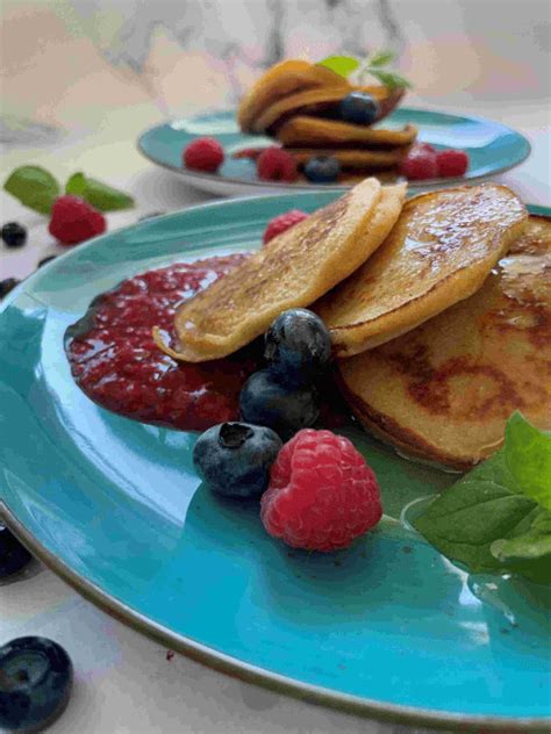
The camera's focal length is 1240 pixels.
**Question:** 5 centimetres: is the raspberry located at (320, 493) wider than that? Answer yes or no.
**Answer:** No

**Question:** Need the pancake located at (286, 272)'s length. Report lengths in cm.
**Answer:** 7.3 centimetres end to end.

**Question:** What's the minimum gripper opening that fits around the blueberry located at (236, 458)? Report lengths in cm.
**Answer:** 1.6 centimetres wide.

